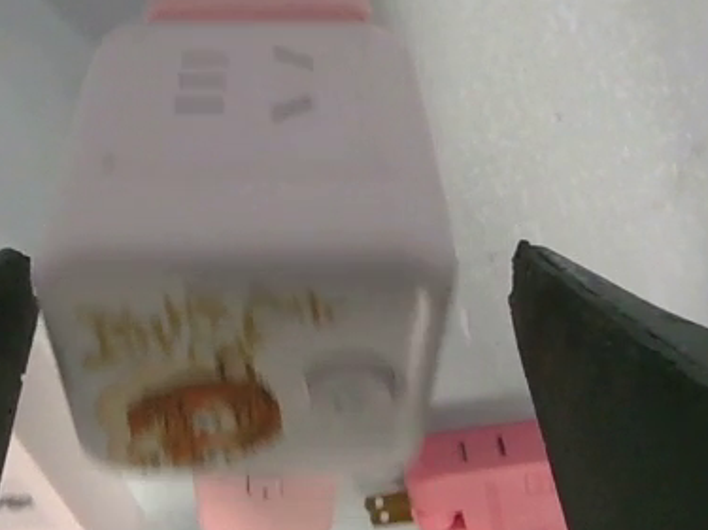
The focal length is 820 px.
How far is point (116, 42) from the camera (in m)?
0.13
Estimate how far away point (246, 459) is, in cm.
12.7
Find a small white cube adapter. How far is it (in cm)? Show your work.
Location: (248, 259)
Endpoints: (55, 212), (446, 212)
Apparent size = 446 - 55 = 391 px
Real size ≈ 5.1 cm
Depth = focal length · real size / apparent size = 820 · 5.1 / 391 = 10.7 cm
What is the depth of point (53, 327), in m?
0.11
